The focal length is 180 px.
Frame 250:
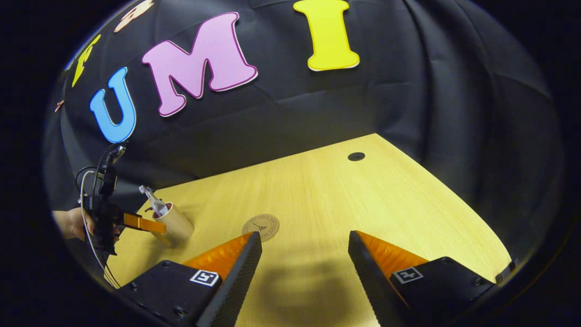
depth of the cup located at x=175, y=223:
350 millimeters
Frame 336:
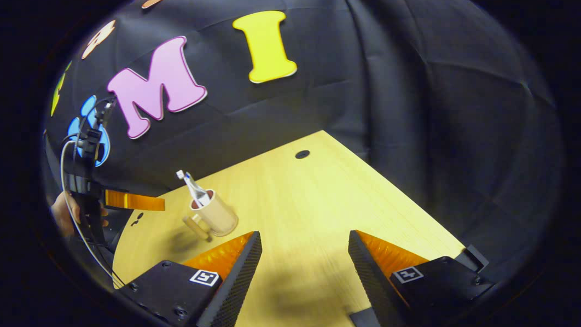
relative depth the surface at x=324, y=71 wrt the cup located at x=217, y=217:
178 millimeters
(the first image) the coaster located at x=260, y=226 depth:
364 millimeters
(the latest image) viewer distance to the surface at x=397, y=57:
399 millimeters
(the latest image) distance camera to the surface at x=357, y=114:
667 millimeters
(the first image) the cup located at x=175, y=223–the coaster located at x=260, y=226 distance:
224 millimeters
